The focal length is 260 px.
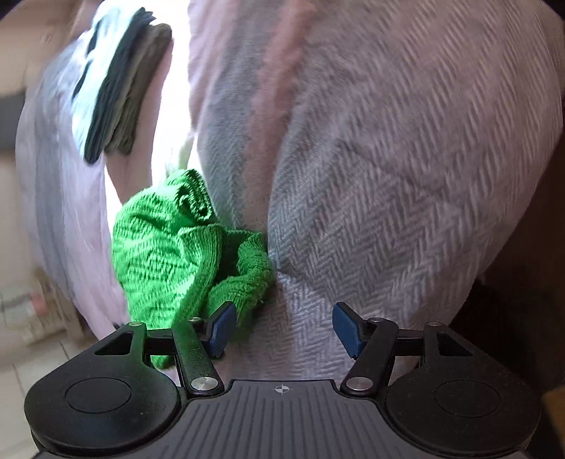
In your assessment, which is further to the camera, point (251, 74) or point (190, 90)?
point (190, 90)

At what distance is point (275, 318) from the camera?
298 millimetres

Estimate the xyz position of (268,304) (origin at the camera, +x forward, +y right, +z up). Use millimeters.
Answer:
(304, -14, -65)

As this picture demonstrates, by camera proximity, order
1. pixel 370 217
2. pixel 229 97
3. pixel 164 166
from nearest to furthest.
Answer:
pixel 370 217, pixel 229 97, pixel 164 166

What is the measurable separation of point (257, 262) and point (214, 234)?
6.8 centimetres

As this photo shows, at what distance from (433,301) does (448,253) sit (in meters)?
0.043

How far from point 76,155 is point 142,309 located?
77.0 cm

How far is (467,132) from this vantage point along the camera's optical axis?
0.125 m

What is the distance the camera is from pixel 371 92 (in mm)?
167

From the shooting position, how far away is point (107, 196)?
57.3 cm

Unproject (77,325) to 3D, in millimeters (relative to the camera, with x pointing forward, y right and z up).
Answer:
(1671, -1690, -639)

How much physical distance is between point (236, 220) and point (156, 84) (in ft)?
0.920

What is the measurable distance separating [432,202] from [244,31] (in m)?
0.251

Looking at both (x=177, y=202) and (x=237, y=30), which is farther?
(x=177, y=202)

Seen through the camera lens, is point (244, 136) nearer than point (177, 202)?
Yes

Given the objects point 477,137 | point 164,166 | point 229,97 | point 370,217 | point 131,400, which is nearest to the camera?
point 131,400

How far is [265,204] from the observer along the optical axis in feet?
0.940

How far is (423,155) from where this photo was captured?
0.151m

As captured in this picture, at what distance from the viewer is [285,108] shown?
22.5 centimetres

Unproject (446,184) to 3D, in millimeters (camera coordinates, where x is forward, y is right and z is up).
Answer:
(145, 107, 42)

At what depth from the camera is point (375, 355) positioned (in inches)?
2.85

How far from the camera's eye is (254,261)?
275 millimetres

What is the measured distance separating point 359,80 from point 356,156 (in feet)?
0.210
